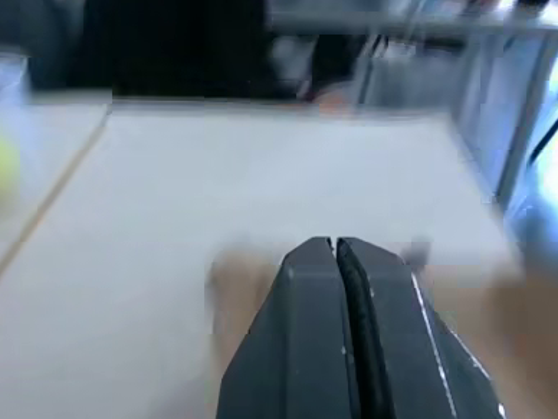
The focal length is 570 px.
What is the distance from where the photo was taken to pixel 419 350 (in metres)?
0.065

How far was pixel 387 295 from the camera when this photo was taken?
7.2cm

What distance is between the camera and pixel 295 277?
76mm

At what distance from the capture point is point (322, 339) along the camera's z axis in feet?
0.214

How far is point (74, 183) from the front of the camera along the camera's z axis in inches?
19.79

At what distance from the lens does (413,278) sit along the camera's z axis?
76 mm

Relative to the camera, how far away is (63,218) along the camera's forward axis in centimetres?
45.8
